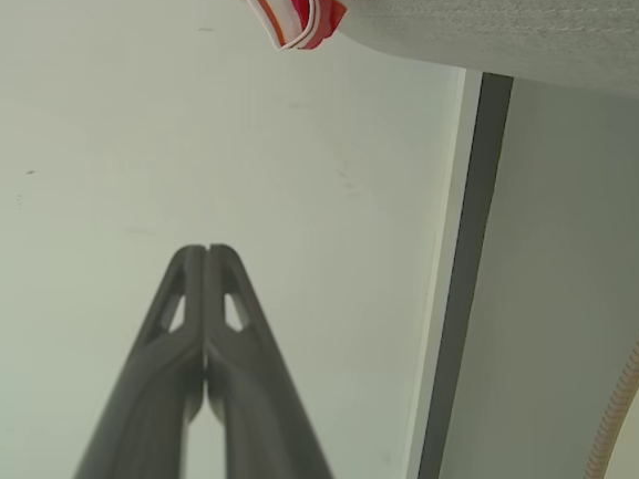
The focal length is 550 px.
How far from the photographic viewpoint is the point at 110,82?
0.57 metres

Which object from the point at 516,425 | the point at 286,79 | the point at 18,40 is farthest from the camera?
the point at 516,425

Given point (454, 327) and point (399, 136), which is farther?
point (454, 327)

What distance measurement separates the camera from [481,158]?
0.74 metres

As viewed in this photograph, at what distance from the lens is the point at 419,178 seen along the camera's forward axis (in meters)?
0.73

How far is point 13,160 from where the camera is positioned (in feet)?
1.87

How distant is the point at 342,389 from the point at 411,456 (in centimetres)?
20.0

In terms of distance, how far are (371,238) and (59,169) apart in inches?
16.35

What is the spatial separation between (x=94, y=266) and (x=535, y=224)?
555mm

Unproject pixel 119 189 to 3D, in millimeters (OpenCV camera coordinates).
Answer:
(-245, -62, 623)

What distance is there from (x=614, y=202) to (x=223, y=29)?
0.45m

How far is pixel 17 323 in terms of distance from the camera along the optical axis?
65.2 centimetres

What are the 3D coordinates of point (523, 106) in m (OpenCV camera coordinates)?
(0.245, -0.163, 0.698)

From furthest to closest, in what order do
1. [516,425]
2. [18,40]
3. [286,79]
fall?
[516,425]
[286,79]
[18,40]

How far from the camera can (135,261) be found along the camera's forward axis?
0.67 metres

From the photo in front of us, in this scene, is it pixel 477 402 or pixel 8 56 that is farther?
pixel 477 402

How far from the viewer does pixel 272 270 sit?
28.69 inches

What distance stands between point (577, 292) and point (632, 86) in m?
0.47

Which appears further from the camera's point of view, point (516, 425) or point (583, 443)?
point (516, 425)

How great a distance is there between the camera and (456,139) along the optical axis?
2.335 ft

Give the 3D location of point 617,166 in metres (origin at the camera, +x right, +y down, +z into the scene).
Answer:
(0.296, -0.074, 0.586)

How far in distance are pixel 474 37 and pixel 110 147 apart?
0.46 meters

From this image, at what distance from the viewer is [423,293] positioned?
81.0 centimetres
